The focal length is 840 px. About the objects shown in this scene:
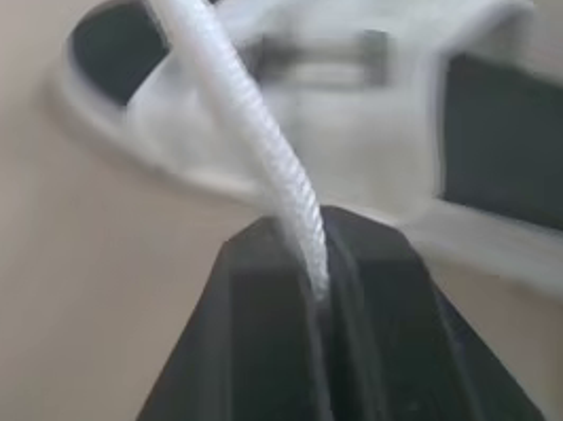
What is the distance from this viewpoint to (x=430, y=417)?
6.2 cm

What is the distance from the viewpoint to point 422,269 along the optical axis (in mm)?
78

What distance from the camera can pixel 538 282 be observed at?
238mm

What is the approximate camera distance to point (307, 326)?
0.226 feet

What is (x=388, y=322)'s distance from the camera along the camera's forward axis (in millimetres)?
70

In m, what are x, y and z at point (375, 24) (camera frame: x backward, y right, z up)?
(-0.240, 0.027, 0.053)

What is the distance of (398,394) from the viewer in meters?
0.06

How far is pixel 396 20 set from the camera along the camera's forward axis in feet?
0.80

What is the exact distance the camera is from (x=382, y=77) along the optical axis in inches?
9.13

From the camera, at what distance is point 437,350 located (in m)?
0.07
